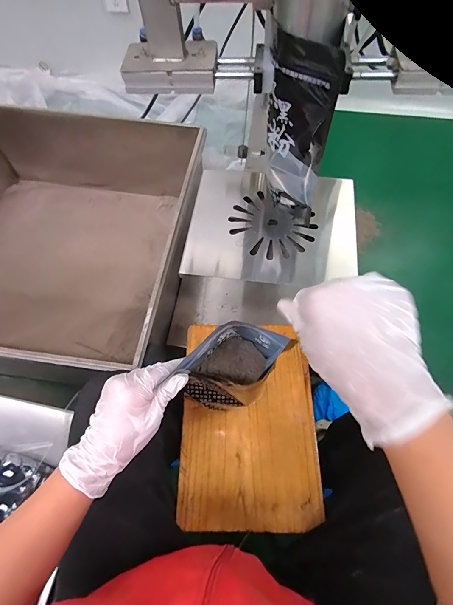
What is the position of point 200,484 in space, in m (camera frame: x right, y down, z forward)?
(-0.038, 0.267, 0.492)

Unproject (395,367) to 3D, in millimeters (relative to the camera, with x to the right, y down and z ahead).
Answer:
(106, 41, 210)

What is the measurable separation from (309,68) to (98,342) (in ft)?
2.804

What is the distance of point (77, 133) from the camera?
3.649 feet

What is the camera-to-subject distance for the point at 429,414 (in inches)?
7.88

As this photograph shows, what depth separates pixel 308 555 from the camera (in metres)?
0.423

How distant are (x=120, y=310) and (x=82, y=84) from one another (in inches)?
60.32

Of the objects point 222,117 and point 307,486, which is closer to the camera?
point 307,486

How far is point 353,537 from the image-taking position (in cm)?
39.9

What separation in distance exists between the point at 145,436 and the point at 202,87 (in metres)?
0.395

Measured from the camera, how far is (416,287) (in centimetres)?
121.9

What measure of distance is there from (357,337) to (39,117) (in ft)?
4.073

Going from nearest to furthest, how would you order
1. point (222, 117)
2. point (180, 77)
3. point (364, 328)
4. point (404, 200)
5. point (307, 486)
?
point (364, 328)
point (180, 77)
point (307, 486)
point (404, 200)
point (222, 117)

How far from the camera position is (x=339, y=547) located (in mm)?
403

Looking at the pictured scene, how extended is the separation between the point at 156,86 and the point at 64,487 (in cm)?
44.5

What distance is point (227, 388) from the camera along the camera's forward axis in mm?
409

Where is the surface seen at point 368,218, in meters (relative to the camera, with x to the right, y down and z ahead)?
(0.500, -0.296, 1.174)

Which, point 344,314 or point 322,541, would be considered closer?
point 344,314

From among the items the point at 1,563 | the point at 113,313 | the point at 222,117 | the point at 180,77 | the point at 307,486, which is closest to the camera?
the point at 1,563

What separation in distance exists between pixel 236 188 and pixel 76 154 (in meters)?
0.771

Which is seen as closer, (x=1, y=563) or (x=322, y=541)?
(x=1, y=563)

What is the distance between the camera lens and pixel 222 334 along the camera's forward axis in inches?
15.24

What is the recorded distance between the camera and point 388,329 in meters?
0.219
